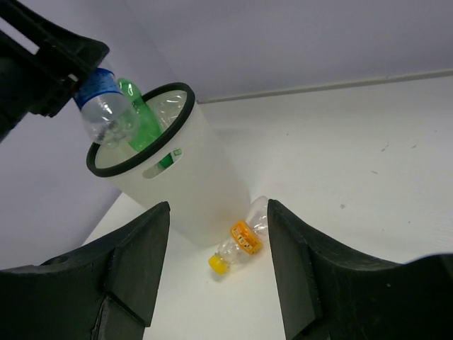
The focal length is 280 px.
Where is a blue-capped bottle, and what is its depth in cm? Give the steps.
Location: (109, 115)
Edge pixels: (87, 81), (121, 139)
Apparent size = √((121 - 87)² + (139 - 81)²) = 67 px
True size ≈ 7.1 cm
Distance = focal length · true size / apparent size = 280 · 7.1 / 67 = 29.7 cm
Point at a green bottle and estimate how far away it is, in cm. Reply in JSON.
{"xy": [150, 130], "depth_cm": 44.8}
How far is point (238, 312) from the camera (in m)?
0.41
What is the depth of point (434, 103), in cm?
49.5
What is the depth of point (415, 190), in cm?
40.6
